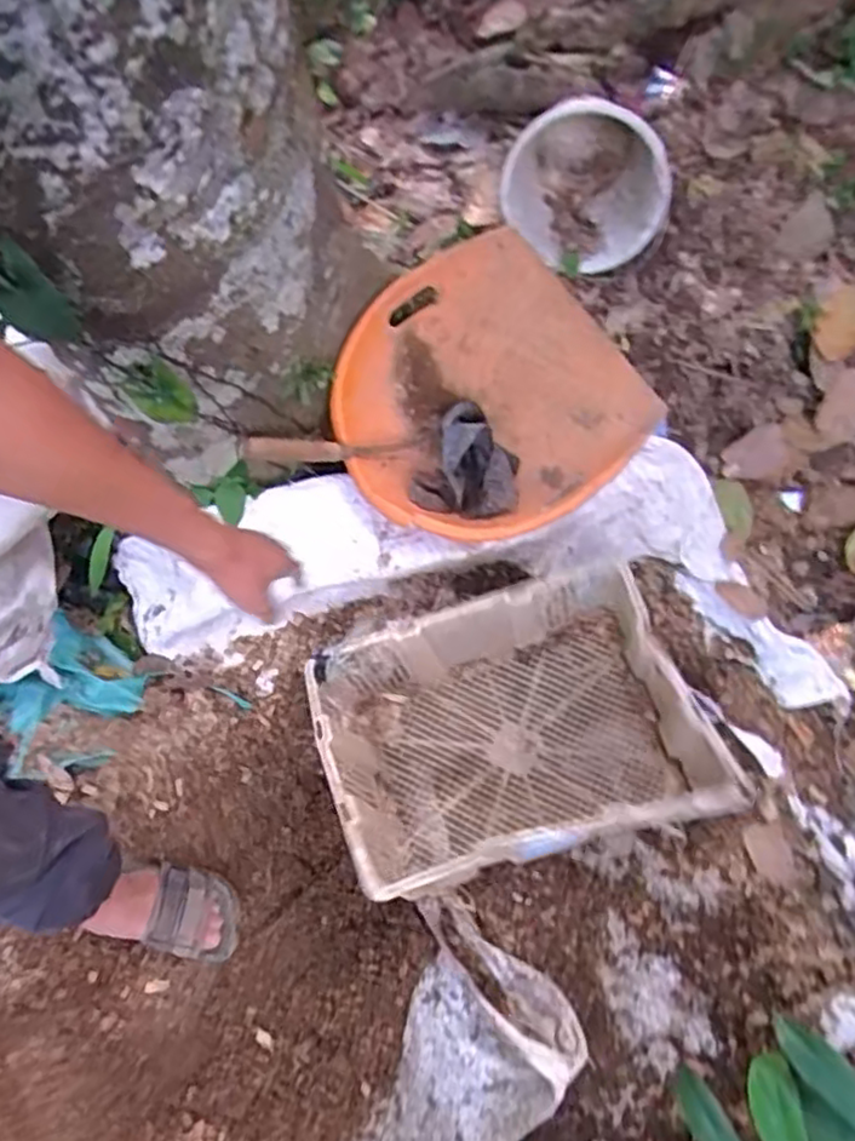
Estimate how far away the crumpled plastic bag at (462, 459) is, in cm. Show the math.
Edges: (464, 400), (464, 517)
Real span: about 17.3 cm
Span in pixels = 517 - 400 = 117 px
Focal length: about 790 px
Depth = focal length * real span / span in pixels = 790 * 17.3 / 117 = 116.8 cm
